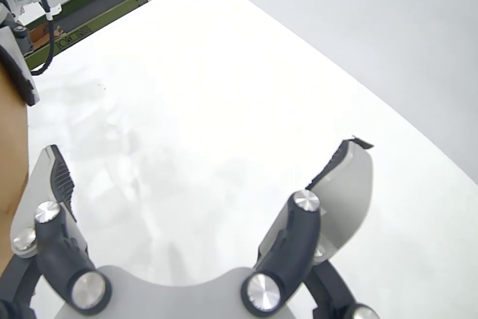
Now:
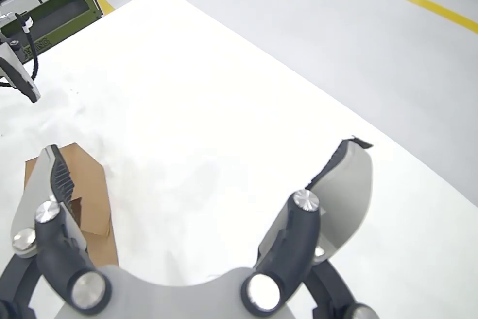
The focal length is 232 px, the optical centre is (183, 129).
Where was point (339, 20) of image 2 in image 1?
[412, 19]
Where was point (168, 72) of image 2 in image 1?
[207, 72]
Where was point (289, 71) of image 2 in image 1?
[359, 83]
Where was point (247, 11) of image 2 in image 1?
[303, 3]
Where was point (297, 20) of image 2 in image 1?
[360, 15]
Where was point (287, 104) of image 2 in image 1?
[353, 126]
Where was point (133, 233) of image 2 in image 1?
[145, 260]
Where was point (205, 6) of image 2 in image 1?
out of view
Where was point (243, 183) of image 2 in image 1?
hidden
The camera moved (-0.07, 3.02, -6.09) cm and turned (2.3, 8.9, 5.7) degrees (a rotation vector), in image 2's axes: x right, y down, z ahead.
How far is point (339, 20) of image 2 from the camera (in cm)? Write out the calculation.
In image 1: (412, 19)
Lens distortion: too large to triangulate
Depth by eye ≈ 126.7 cm
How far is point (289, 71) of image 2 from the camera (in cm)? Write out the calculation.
In image 1: (359, 83)
Lens distortion: too large to triangulate
Depth by eye ≈ 40.0 cm
